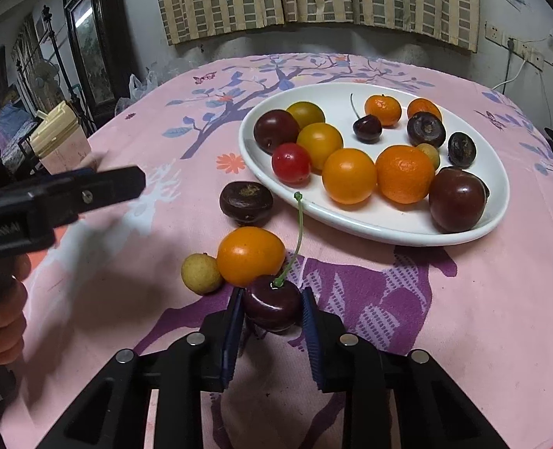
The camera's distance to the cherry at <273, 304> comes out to 0.107m.
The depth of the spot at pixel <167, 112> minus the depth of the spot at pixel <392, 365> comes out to 0.290m.
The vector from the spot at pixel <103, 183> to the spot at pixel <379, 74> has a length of 0.491m.
